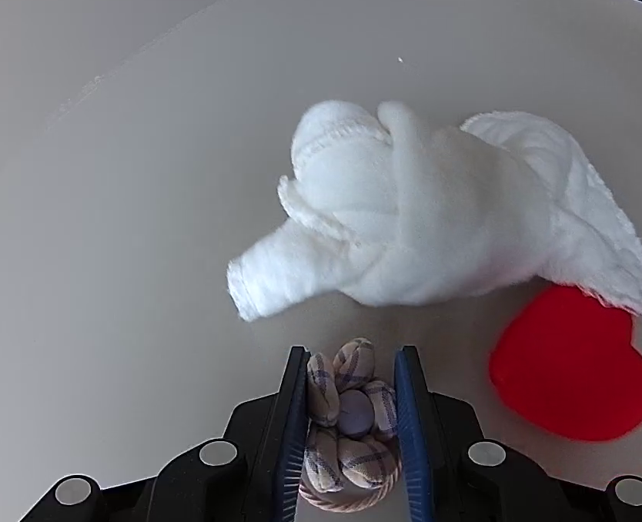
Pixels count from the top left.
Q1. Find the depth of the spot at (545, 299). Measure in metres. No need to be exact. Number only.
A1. 0.12

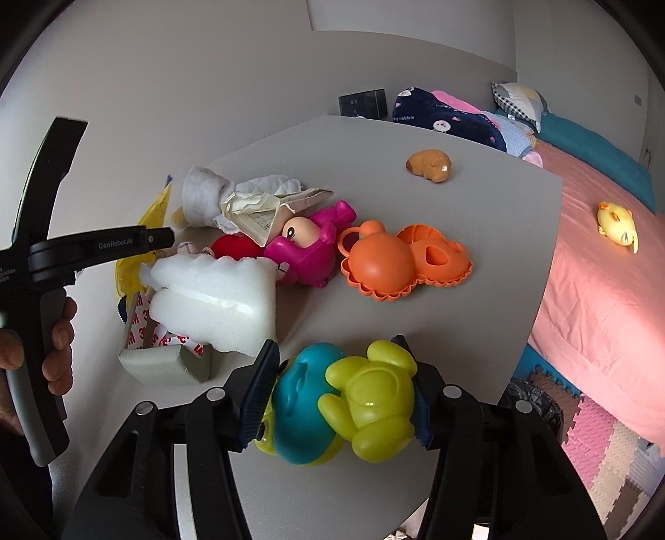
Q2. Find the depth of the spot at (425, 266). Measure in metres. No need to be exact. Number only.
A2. 0.14

